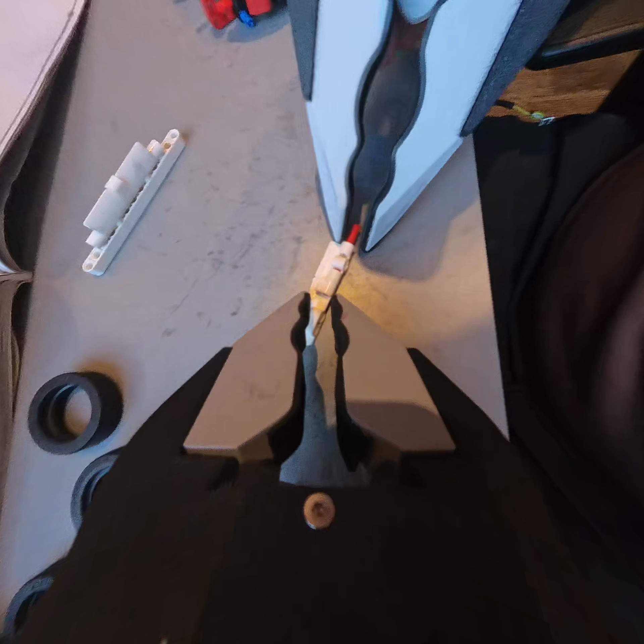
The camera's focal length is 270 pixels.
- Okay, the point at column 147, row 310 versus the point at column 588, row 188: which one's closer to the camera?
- the point at column 147, row 310
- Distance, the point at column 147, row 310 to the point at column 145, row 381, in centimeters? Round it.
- 4 cm
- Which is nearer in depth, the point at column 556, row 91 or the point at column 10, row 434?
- the point at column 10, row 434
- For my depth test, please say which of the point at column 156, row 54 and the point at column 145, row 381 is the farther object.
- the point at column 156, row 54
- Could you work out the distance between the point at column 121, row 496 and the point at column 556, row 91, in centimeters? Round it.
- 139 cm
